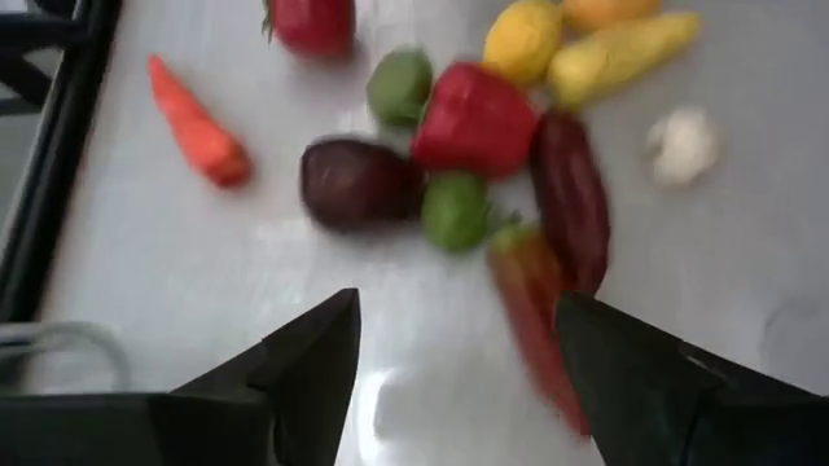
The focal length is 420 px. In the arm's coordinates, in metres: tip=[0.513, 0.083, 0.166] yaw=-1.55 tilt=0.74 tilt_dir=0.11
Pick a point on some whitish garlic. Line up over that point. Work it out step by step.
Whitish garlic: pixel (683, 144)
Going straight down, the gripper lands at: (456, 366)
Offset right in the picture ≈ 0.145 m
Offset up in the picture ≈ 0.127 m
Picture right, in the arm's axes = (cos(yaw), sin(yaw)) = (cos(-1.55), sin(-1.55)) = (0.021, -1.000)
Picture up, in the arm's axes = (-sin(yaw), cos(yaw)) = (1.000, 0.021)
Move = offset right × picture right + offset up × picture up = 0.145 × (0.021, -1.000) + 0.127 × (1.000, 0.021) = (0.130, -0.142) m
Goal = tip + move = (0.513, 0.083) + (0.130, -0.142) = (0.643, -0.059) m
Length of the move = √(0.130² + (-0.142)²) = 0.193 m
Lined up before the move (within 0.02 m)? 0.193 ≥ 0.02, so no
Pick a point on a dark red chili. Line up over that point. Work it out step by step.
Dark red chili: pixel (570, 194)
Going straight down, the gripper lands at: (456, 366)
Offset right in the picture ≈ 0.072 m
Offset up in the picture ≈ 0.097 m
Picture right, in the arm's axes = (cos(yaw), sin(yaw)) = (cos(-1.55), sin(-1.55)) = (0.021, -1.000)
Picture up, in the arm's axes = (-sin(yaw), cos(yaw)) = (1.000, 0.021)
Move = offset right × picture right + offset up × picture up = 0.072 × (0.021, -1.000) + 0.097 × (1.000, 0.021) = (0.099, -0.070) m
Goal = tip + move = (0.513, 0.083) + (0.099, -0.070) = (0.612, 0.013) m
Length of the move = √(0.099² + (-0.070)²) = 0.121 m
Lined up before the move (within 0.02 m)? 0.121 ≥ 0.02, so no
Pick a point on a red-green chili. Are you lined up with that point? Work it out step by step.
Red-green chili: pixel (538, 311)
Going straight down, the gripper lands at: (456, 366)
Offset right in the picture ≈ 0.047 m
Offset up in the picture ≈ 0.027 m
Picture right, in the arm's axes = (cos(yaw), sin(yaw)) = (cos(-1.55), sin(-1.55)) = (0.021, -1.000)
Picture up, in the arm's axes = (-sin(yaw), cos(yaw)) = (1.000, 0.021)
Move = offset right × picture right + offset up × picture up = 0.047 × (0.021, -1.000) + 0.027 × (1.000, 0.021) = (0.028, -0.046) m
Goal = tip + move = (0.513, 0.083) + (0.028, -0.046) = (0.541, 0.037) m
Length of the move = √(0.028² + (-0.046)²) = 0.054 m
Lined up (within 0.02 m)? 0.054 ≥ 0.02, so no
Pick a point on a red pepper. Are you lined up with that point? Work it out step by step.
Red pepper: pixel (473, 118)
Going straight down, the gripper lands at: (456, 366)
Offset right in the picture ≈ 0.015 m
Offset up in the picture ≈ 0.136 m
Picture right, in the arm's axes = (cos(yaw), sin(yaw)) = (cos(-1.55), sin(-1.55)) = (0.021, -1.000)
Picture up, in the arm's axes = (-sin(yaw), cos(yaw)) = (1.000, 0.021)
Move = offset right × picture right + offset up × picture up = 0.015 × (0.021, -1.000) + 0.136 × (1.000, 0.021) = (0.136, -0.012) m
Goal = tip + move = (0.513, 0.083) + (0.136, -0.012) = (0.649, 0.071) m
Length of the move = √(0.136² + (-0.012)²) = 0.137 m
Lined up (within 0.02 m)? 0.137 ≥ 0.02, so no
